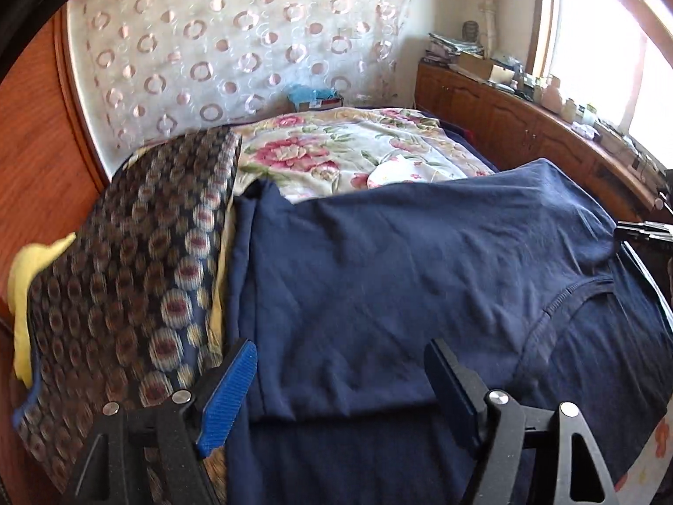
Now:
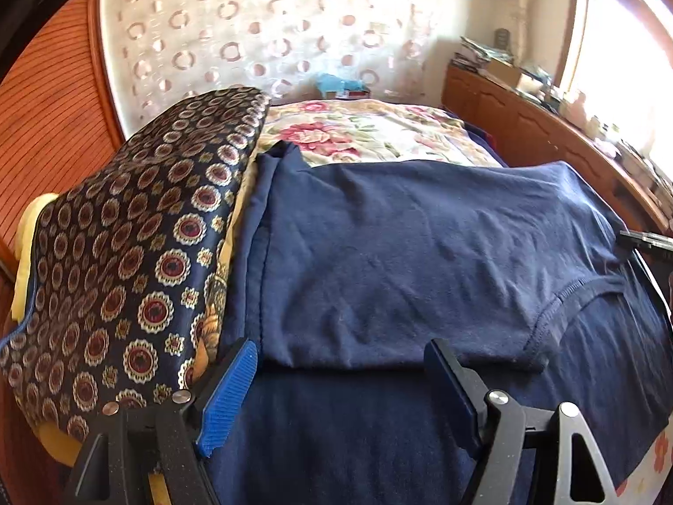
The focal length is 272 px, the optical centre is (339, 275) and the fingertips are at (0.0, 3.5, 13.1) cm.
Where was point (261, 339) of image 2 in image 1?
[262, 397]
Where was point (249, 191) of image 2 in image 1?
[231, 243]
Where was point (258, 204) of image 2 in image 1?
[241, 257]
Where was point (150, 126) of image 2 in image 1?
[124, 176]
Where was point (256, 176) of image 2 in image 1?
[236, 224]
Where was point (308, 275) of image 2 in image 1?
[298, 329]
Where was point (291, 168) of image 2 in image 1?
[269, 210]
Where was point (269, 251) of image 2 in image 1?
[258, 308]
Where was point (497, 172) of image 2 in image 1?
[478, 185]
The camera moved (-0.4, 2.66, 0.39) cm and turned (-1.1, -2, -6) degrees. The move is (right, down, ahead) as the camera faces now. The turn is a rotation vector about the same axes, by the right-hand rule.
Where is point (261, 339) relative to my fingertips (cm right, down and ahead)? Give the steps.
In image 1: (262, 397)
Lens distortion: too large to triangulate
Estimated depth ≈ 13.1 cm
Right of the camera ≈ -4.0 cm
Down from the camera ≈ 3.2 cm
From the fingertips = (right, down, depth) - fingertips = (-4.0, 3.2, 13.1) - (0.0, 3.5, 13.1) = (-4.0, -0.3, 0.0) cm
Between the fingers? maybe
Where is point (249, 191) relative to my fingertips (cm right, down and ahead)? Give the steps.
In image 1: (231, 243)
Lens distortion: too large to triangulate
Estimated depth ≈ 18.8 cm
Right of the camera ≈ -6.7 cm
Down from the camera ≈ -6.3 cm
From the fingertips = (right, down, depth) - fingertips = (-6.7, -6.3, 18.8) - (0.0, 3.5, 13.1) = (-6.7, -9.8, 5.7) cm
Between the fingers? no
